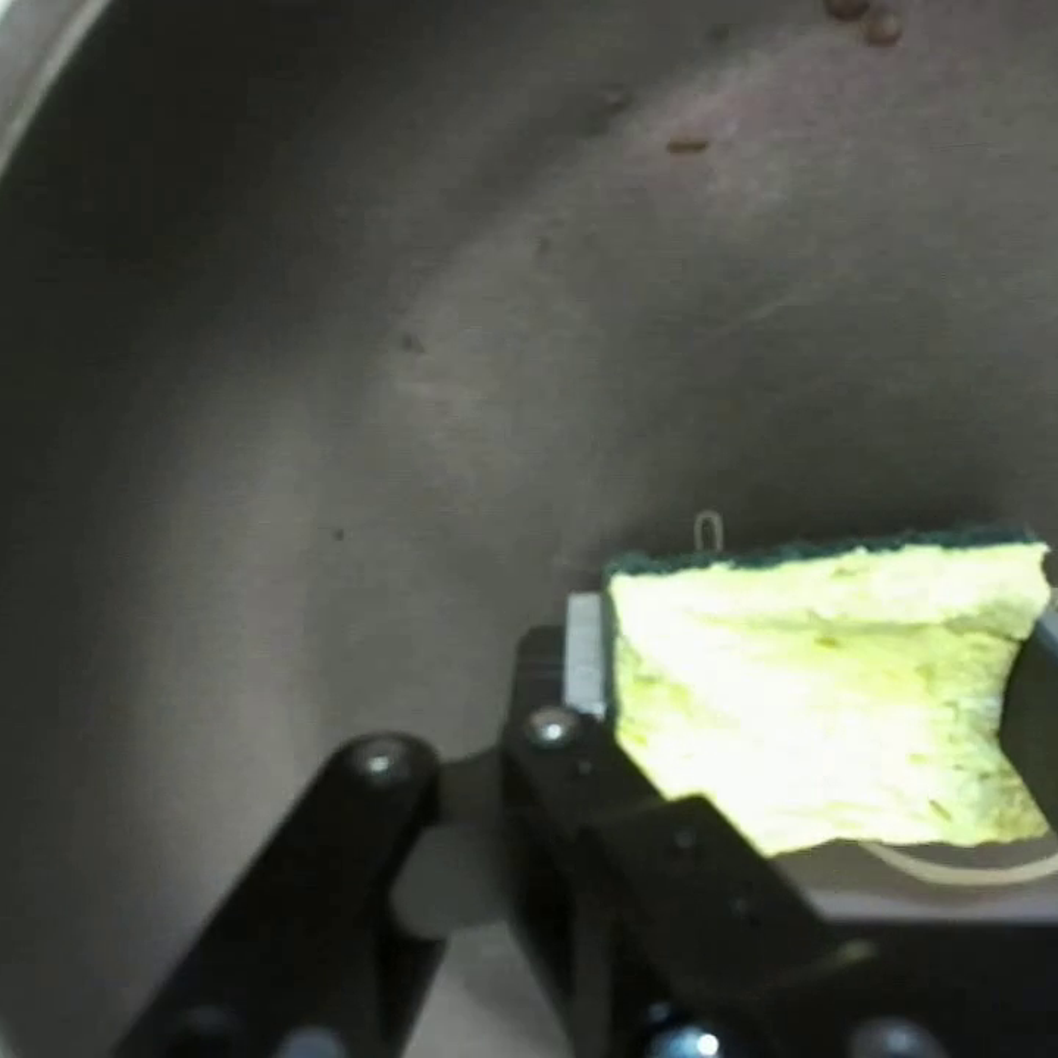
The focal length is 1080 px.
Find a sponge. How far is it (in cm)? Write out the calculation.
Position in the image: (833, 706)
Opposite edges: (827, 550), (844, 840)
Span in the image = √((844 - 827)² + (840 - 550)²) = 290 px
Real span ≈ 4.5 cm
Depth = focal length · real span / span in the image = 1080 · 4.5 / 290 = 16.8 cm
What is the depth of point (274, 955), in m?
0.09
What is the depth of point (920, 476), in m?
0.17
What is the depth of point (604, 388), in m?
0.16
